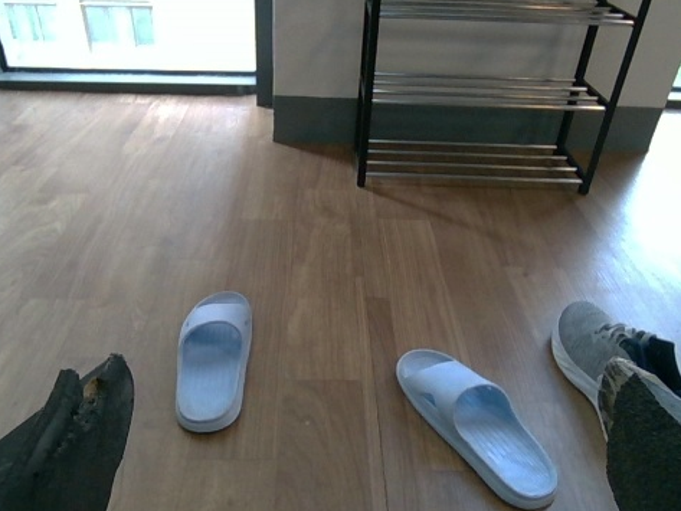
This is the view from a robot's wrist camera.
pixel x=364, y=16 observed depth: 130 cm
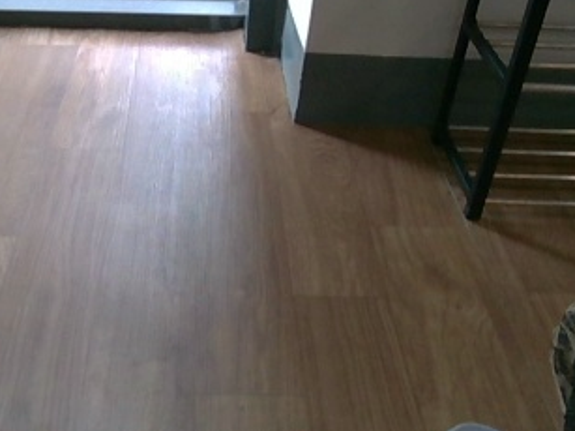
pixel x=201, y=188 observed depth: 97 cm
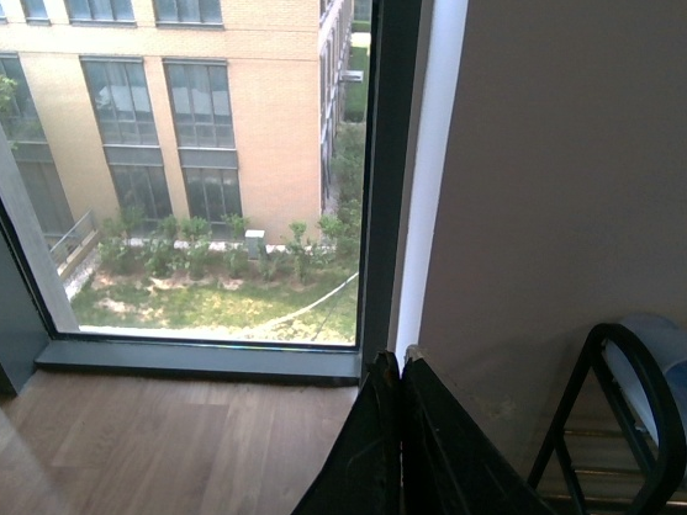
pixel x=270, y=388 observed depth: 116 cm
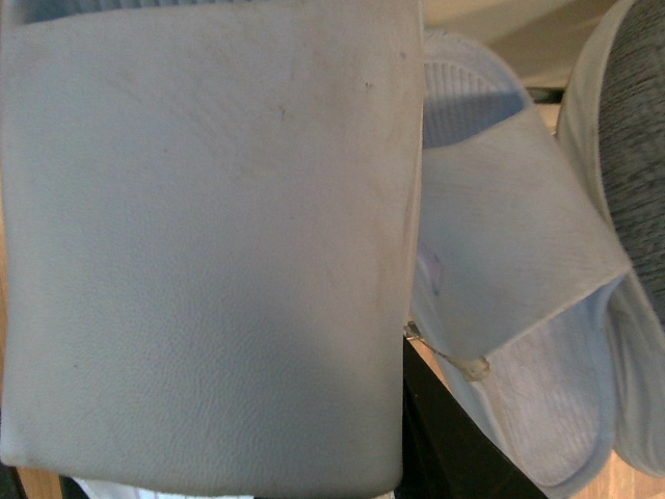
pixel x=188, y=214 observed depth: 6 cm
